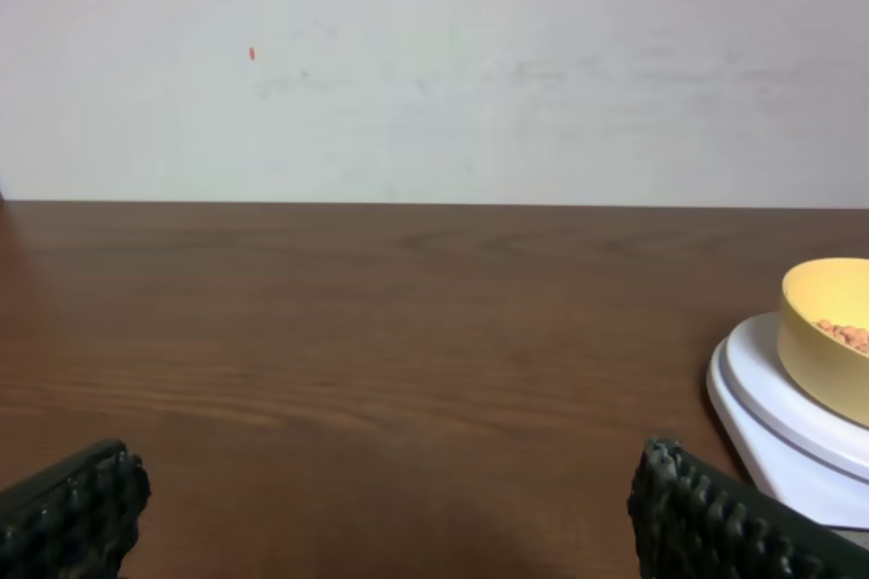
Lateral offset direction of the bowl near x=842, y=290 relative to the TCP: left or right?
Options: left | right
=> right
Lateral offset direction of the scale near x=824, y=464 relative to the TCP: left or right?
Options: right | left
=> right
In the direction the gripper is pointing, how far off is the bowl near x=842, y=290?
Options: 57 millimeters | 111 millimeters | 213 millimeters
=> 213 millimeters
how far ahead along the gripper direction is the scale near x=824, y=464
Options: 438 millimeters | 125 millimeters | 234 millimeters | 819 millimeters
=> 125 millimeters
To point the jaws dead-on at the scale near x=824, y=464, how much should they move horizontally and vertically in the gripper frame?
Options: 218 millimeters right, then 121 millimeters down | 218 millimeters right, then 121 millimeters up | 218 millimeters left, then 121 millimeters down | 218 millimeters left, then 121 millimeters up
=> 218 millimeters right, then 121 millimeters down
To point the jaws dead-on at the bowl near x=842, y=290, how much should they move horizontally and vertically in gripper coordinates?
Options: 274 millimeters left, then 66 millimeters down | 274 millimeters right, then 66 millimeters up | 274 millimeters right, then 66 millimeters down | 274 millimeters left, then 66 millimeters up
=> 274 millimeters right, then 66 millimeters down
